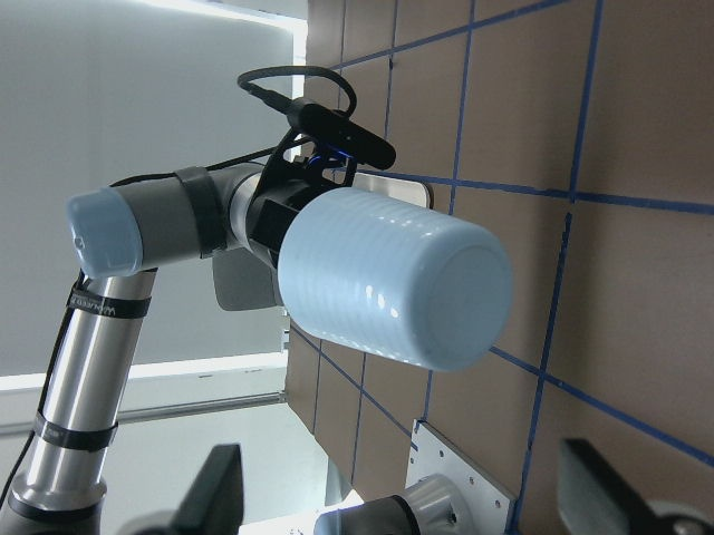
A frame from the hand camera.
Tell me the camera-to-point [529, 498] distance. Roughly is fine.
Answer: 72cm
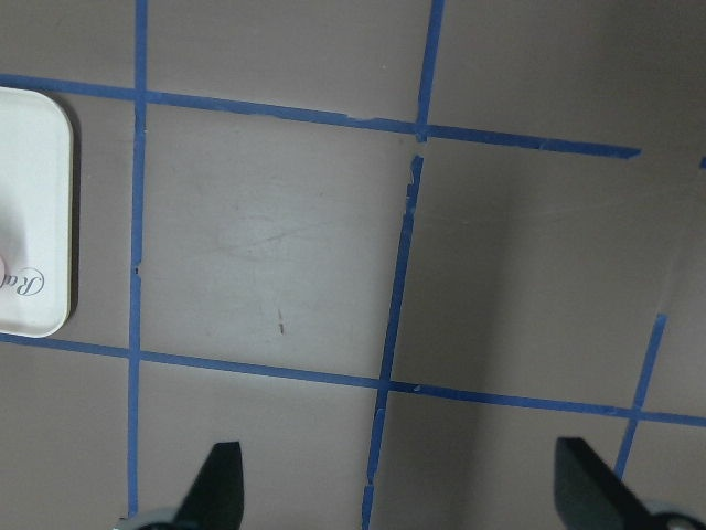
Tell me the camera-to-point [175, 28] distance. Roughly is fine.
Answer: 42cm
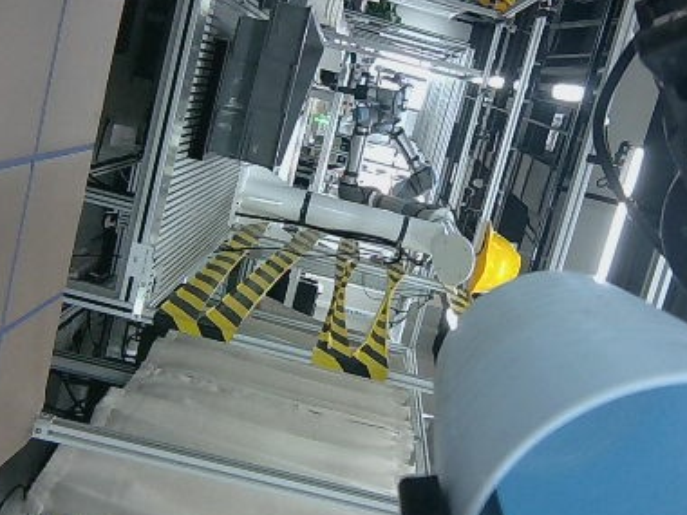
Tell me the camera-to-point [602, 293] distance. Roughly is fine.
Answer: 18cm
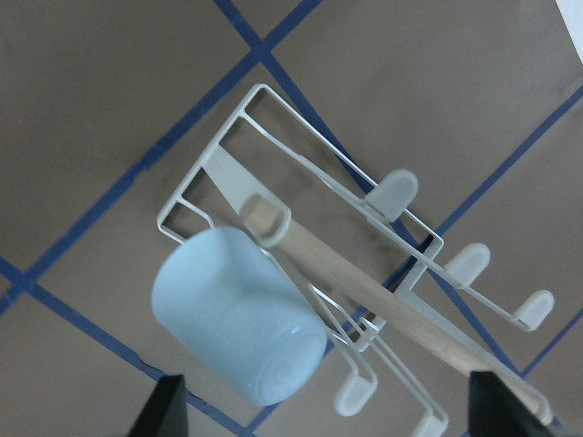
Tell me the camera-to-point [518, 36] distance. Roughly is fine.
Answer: 41cm
